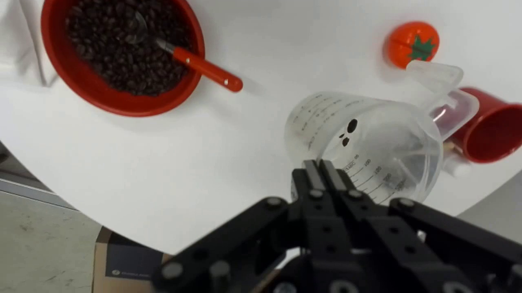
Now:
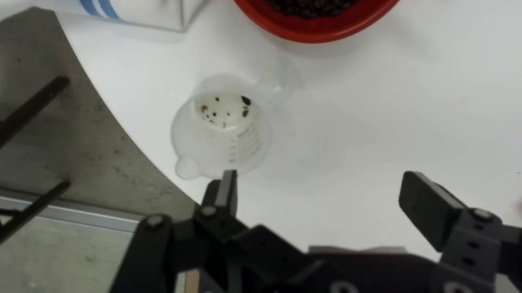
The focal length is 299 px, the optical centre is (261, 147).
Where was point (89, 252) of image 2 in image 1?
[22, 222]
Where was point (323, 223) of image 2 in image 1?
[178, 230]
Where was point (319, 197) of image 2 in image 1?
[172, 211]
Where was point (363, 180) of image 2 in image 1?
[206, 202]
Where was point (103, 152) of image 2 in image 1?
hidden
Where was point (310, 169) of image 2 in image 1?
[162, 190]
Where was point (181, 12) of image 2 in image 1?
[42, 77]
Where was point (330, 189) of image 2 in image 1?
[180, 206]
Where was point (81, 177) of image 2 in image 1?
hidden
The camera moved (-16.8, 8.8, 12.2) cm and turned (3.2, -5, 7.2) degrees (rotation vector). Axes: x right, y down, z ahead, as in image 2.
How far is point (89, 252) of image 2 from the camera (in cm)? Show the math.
Match in image 1: (22, 222)
Lens distortion: small
Without the rotation = (22, 222) rotated by (-3.2, 5, -7.2) degrees = (70, 262)
Parallax in x = 70 − 89 = -19 px
Pixels from centre = 70 − 261 = -191 px
Depth = (focal length × move right − pixels from centre × move ahead) ÷ parallax = (299 × (-16.8) − (-191) × 12.2) ÷ (-19) = (-5023.2 − (-2330.2)) ÷ (-19) = -2693 ÷ (-19) = 141.7 cm
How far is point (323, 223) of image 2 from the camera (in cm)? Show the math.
Match in image 1: (178, 230)
Lens distortion: small
Without the rotation = (178, 230) rotated by (-3.2, 5, -7.2) degrees = (216, 255)
Parallax in x = 216 − 323 = -107 px
Pixels from centre = 216 − 261 = -45 px
Depth = (focal length × move right − pixels from centre × move ahead) ÷ parallax = (299 × (-16.8) − (-45) × 12.2) ÷ (-107) = (-5023.2 − (-549)) ÷ (-107) = -4474.2 ÷ (-107) = 41.8 cm
